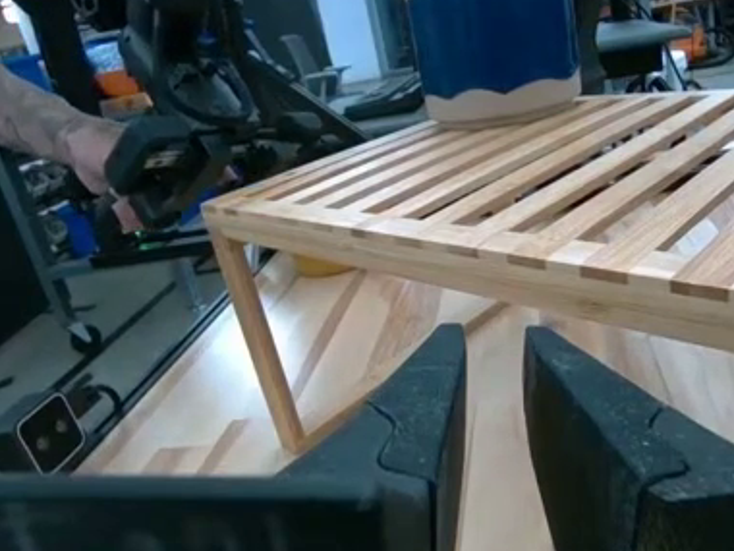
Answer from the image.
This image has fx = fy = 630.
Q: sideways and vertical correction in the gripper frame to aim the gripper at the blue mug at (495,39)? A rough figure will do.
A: Right 3 cm, up 4 cm
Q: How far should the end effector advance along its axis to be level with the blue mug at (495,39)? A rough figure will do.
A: Roughly 31 cm
